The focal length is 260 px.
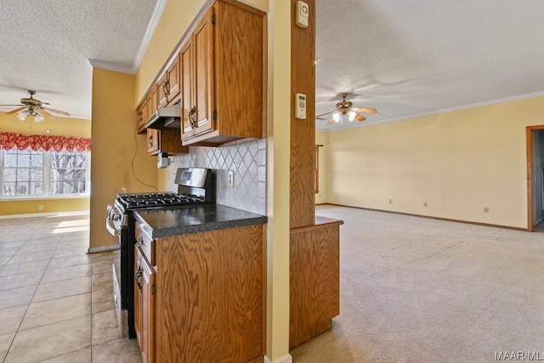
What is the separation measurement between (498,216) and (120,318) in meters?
6.72

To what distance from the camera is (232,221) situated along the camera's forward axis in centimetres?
139

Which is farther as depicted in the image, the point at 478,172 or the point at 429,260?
the point at 478,172

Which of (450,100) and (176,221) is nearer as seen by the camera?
(176,221)

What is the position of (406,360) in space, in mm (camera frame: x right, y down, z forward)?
(811, 1084, 1563)

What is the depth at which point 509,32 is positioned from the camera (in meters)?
2.80

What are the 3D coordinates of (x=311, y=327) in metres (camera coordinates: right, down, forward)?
(0.27, 1.00, 1.76)

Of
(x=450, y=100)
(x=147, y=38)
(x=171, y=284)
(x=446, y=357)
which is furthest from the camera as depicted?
(x=450, y=100)

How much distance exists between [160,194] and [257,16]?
6.71 feet

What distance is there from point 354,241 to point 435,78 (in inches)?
116

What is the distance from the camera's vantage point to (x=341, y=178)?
849cm

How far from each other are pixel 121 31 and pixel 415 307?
4174 mm

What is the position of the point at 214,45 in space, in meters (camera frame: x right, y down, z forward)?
(-0.32, -0.76, 1.42)

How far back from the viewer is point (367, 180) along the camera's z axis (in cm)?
774

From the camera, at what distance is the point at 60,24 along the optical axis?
2.79 meters

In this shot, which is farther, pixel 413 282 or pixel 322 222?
pixel 413 282

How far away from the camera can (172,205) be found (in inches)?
77.8

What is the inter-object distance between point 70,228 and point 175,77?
478cm

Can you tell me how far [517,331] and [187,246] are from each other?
7.78 ft

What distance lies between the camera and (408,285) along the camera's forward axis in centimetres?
258

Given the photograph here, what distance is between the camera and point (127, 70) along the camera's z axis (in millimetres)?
3988

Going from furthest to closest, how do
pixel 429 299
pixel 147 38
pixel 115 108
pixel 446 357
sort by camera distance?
1. pixel 115 108
2. pixel 147 38
3. pixel 429 299
4. pixel 446 357

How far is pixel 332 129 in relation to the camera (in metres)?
8.55
